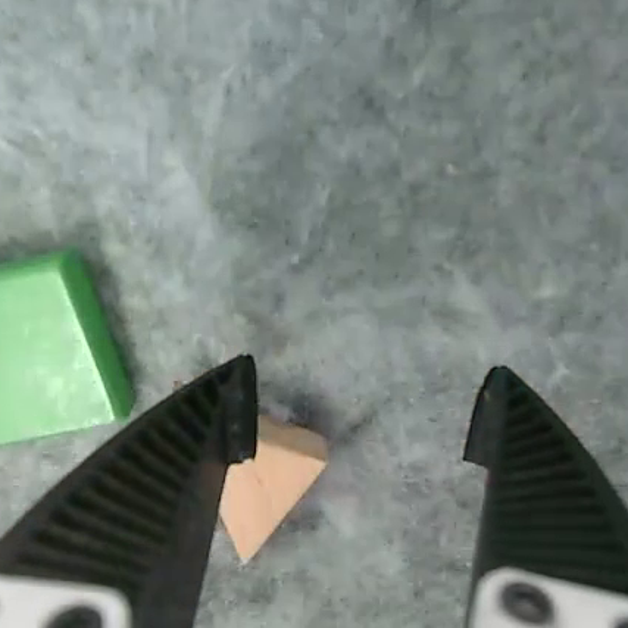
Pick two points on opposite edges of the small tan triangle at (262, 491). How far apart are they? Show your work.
Real size ≈ 2.8 cm
Edges: (232, 541), (300, 428)
Size in the image = √((300 - 232)² + (541 - 428)²) = 132 px
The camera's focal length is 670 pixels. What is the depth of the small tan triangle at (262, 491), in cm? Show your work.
Depth = focal length · real size / size in the image = 670 · 2.8 / 132 = 14.2 cm
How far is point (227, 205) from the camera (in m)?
0.127
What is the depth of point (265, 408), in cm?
14.1
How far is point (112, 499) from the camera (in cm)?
8.8
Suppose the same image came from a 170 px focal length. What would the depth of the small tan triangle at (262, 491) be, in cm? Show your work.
Depth = focal length · real size / size in the image = 170 · 2.8 / 132 = 3.6 cm
